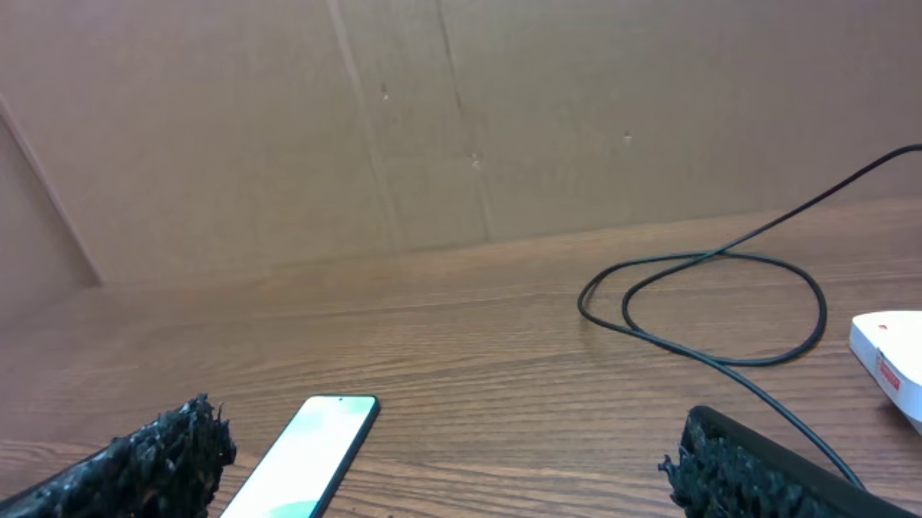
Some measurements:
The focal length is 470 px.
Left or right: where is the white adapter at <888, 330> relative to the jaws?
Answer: right
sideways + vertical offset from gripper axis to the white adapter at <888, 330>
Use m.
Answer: right 0.278, down 0.097
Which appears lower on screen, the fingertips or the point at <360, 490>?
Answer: the point at <360, 490>
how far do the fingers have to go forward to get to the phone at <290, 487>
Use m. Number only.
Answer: 0.164
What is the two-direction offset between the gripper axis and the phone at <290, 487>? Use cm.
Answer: left 12.2, down 22.0
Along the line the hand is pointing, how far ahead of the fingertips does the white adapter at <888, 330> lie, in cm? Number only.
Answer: 18.4
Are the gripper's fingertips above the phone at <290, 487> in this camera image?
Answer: yes
